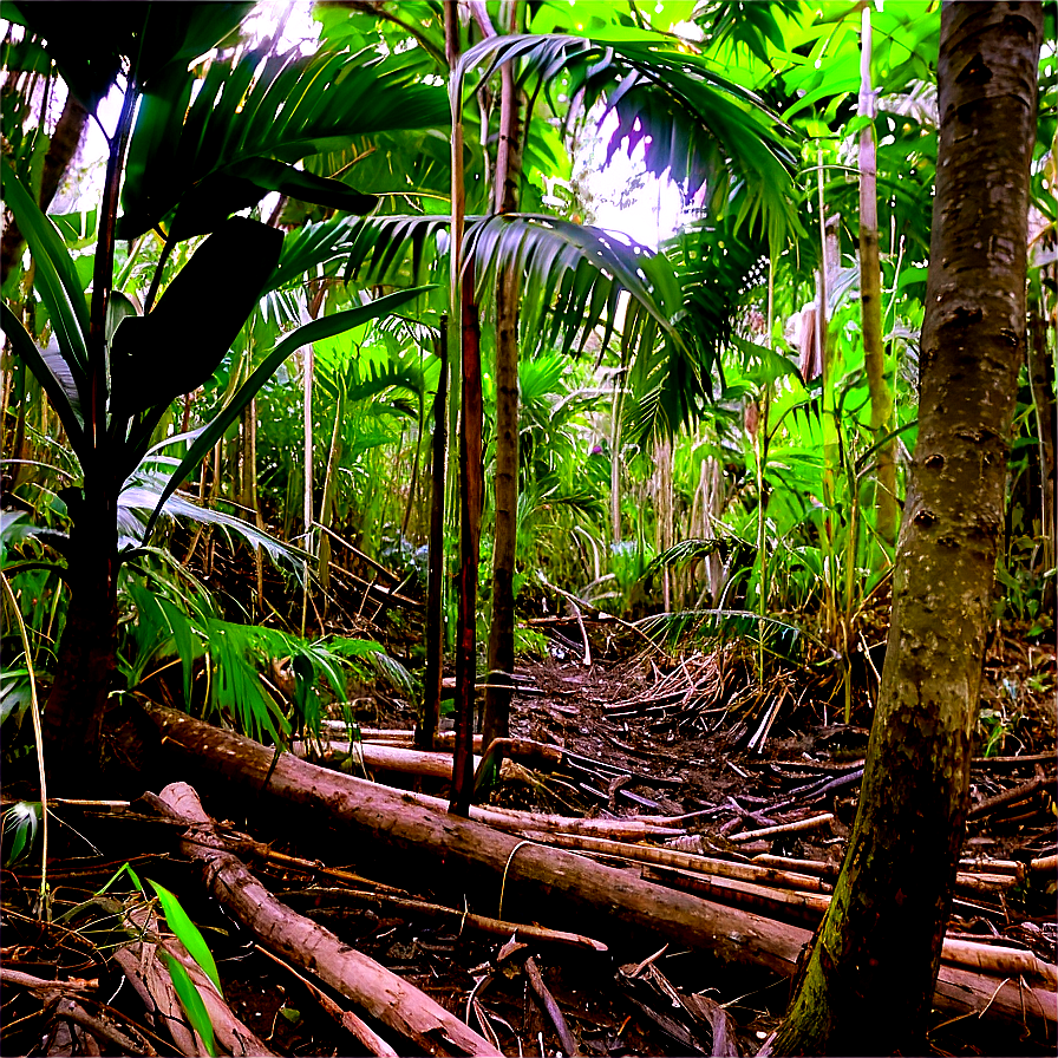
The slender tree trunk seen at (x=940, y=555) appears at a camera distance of 1.85 meters.
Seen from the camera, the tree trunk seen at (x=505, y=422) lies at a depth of 3.66 meters.
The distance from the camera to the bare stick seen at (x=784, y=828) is 3.36 meters.
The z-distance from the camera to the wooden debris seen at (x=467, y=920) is 2.51 meters.
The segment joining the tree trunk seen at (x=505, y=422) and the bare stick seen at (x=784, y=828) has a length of 2.01 meters.
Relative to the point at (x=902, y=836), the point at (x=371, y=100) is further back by 0.98 meters.
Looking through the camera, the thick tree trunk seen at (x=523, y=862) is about 2.57 meters away.
